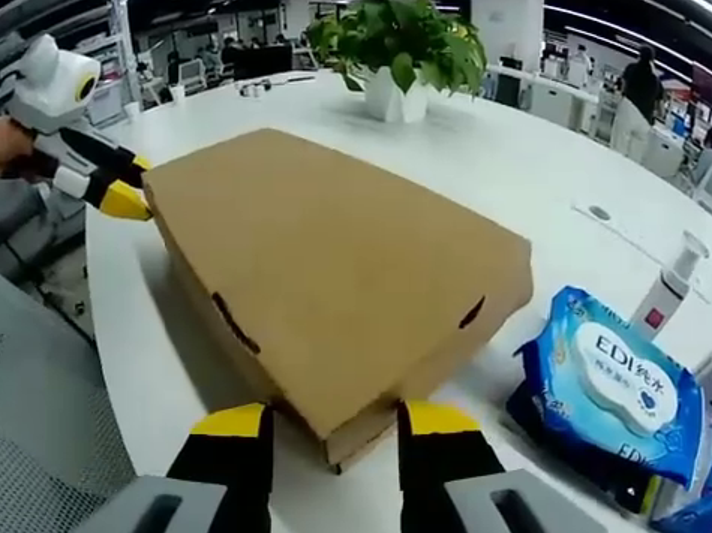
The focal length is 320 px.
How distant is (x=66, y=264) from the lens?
1.387 metres

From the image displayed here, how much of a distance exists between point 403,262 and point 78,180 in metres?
0.260

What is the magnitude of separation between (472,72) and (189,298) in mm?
619

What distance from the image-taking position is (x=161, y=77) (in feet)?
12.228

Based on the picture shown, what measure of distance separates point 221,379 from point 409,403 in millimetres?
148

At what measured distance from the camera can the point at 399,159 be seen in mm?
472

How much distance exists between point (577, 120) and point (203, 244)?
3452 mm

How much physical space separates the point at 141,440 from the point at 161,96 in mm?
5529

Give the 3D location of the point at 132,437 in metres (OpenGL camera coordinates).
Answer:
(-0.150, -0.118, -0.151)

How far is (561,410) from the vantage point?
0.139 m

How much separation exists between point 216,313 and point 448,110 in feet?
2.702

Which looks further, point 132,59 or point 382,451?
point 132,59

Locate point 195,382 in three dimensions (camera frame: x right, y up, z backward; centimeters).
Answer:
(-11.2, -8.3, -19.1)

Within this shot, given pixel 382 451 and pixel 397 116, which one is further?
pixel 397 116

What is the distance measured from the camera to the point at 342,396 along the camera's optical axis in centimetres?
9.7

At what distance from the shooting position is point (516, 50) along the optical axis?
146.32 inches

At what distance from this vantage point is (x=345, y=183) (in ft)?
0.667

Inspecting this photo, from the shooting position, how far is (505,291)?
144 millimetres

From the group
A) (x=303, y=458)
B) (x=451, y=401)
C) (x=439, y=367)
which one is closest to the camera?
(x=439, y=367)

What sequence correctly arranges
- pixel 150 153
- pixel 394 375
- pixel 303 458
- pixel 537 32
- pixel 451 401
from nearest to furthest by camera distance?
1. pixel 394 375
2. pixel 303 458
3. pixel 451 401
4. pixel 150 153
5. pixel 537 32

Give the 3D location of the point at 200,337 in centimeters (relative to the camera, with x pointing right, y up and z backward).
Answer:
(-12.1, -5.6, -22.1)

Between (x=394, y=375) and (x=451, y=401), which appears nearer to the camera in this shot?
(x=394, y=375)

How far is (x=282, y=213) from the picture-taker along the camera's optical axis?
6.96 inches
